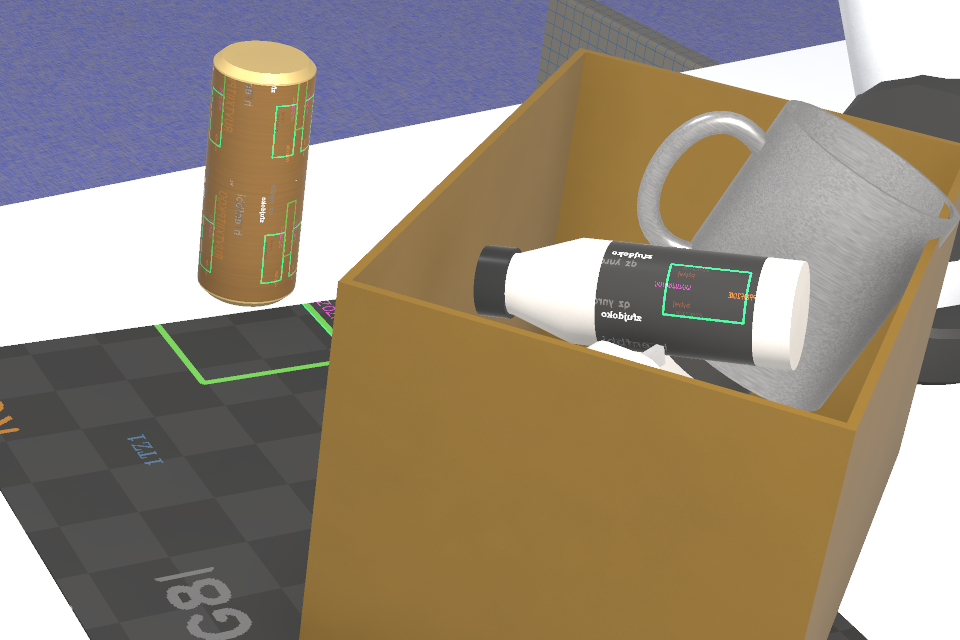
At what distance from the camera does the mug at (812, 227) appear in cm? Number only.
88.8
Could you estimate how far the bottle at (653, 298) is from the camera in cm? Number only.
84.8
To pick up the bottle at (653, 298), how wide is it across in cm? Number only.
4.4
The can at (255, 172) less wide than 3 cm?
No.
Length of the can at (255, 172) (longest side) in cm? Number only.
14.1
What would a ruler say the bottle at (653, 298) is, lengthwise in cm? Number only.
13.8
